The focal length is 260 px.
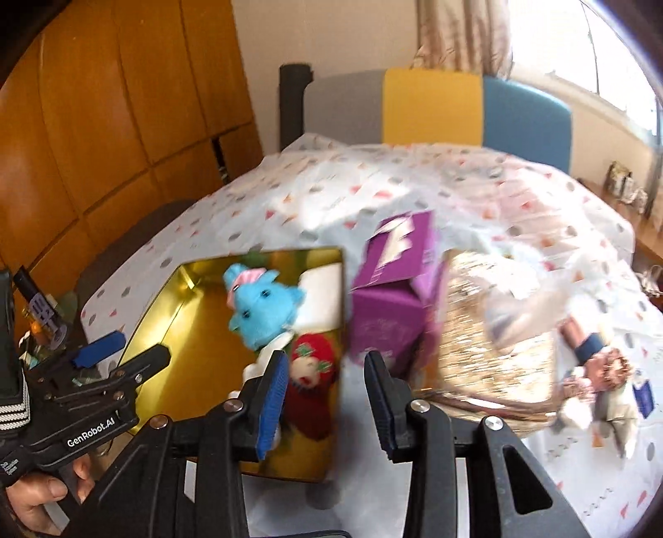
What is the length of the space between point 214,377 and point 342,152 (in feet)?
2.719

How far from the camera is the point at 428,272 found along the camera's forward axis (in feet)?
0.562

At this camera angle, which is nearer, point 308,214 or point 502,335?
point 502,335

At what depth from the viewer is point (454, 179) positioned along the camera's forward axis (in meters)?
0.629

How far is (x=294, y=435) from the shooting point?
8.62 inches

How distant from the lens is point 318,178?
59.8 cm

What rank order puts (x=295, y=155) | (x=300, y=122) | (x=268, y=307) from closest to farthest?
(x=268, y=307), (x=295, y=155), (x=300, y=122)

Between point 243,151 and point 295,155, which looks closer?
point 295,155

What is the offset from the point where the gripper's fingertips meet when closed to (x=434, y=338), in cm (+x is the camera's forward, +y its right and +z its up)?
(4.9, 8.1, -0.1)

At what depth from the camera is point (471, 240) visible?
389mm

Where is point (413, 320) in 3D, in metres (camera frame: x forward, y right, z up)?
(0.187, 0.068, -0.025)

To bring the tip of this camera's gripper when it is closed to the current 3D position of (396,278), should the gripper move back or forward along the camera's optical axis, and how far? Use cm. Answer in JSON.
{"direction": "forward", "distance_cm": 4.0}

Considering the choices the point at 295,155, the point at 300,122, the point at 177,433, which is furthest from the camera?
the point at 300,122

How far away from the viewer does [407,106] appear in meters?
0.741

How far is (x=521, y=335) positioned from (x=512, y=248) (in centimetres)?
31.7

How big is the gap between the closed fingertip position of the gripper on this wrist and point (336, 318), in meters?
0.152

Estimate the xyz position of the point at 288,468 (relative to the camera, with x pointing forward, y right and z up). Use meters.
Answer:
(0.194, -0.035, -0.169)

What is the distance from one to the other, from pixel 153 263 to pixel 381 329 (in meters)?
0.563

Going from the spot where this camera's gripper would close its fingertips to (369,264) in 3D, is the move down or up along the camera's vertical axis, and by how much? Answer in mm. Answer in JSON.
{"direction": "up", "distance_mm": 56}

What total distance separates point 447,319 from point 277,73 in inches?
61.76

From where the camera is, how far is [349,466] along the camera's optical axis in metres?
0.192

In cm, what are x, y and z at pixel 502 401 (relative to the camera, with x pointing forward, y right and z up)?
(12.6, 11.6, -7.4)

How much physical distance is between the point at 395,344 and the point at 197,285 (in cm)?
35.2

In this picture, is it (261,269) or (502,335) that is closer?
(502,335)

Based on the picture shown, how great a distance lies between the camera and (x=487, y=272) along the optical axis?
0.672 feet

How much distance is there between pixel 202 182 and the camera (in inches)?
45.14

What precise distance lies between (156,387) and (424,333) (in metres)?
0.332
